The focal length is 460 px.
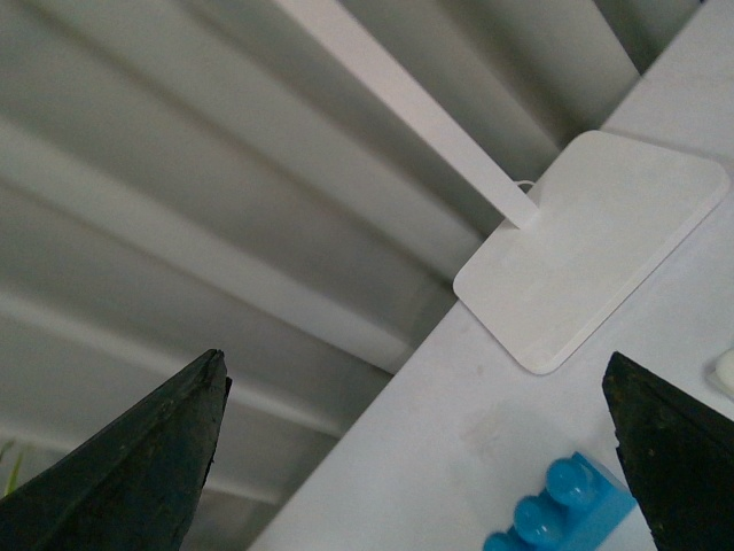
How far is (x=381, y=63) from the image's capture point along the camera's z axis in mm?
334

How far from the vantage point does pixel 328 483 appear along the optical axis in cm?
50.6

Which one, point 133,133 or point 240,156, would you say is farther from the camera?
point 240,156

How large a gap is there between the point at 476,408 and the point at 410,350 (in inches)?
6.88

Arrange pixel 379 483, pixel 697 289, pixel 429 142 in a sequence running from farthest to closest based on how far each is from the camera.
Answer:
pixel 379 483, pixel 429 142, pixel 697 289

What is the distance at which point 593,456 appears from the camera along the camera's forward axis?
316 mm

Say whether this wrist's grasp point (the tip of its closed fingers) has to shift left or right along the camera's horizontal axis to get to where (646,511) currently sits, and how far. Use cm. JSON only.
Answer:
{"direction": "right", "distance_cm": 4.2}

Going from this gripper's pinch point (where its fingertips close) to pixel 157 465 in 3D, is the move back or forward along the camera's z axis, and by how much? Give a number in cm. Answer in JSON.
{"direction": "back", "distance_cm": 3.0}

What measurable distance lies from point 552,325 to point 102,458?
36.3 centimetres

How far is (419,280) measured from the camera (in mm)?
575

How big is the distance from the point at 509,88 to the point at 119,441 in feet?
1.655

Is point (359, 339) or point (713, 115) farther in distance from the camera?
point (359, 339)

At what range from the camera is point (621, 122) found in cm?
45.9

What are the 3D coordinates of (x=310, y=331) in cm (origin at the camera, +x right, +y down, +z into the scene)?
(-6.7, 5.8, 54.6)

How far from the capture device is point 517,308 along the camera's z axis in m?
0.409

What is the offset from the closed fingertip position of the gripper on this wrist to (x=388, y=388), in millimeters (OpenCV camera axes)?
(14, 101, 411)

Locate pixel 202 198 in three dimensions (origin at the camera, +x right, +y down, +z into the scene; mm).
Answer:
(-162, -83, 450)

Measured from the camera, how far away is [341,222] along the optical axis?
20.20 inches

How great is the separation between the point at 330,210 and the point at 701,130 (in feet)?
1.142

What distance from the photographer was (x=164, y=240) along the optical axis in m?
0.452

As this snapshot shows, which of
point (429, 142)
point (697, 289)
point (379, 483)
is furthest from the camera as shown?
point (379, 483)

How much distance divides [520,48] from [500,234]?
0.196m

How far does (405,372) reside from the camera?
1.653 ft

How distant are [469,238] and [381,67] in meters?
0.244

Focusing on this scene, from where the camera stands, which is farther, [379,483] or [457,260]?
[457,260]

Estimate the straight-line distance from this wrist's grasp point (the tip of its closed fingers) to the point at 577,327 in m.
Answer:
0.298

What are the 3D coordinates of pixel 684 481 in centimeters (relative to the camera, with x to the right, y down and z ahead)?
(5.3, 3.3, 7.6)
